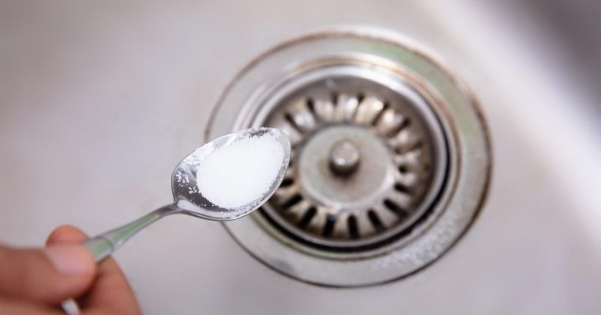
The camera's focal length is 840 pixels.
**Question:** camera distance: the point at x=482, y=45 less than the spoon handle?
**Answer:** No

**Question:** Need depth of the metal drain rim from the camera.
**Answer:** About 32.5cm

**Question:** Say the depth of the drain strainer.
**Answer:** About 35.8cm

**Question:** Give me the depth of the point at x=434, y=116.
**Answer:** About 35.2cm

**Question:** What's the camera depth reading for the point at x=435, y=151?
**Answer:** About 35.0cm

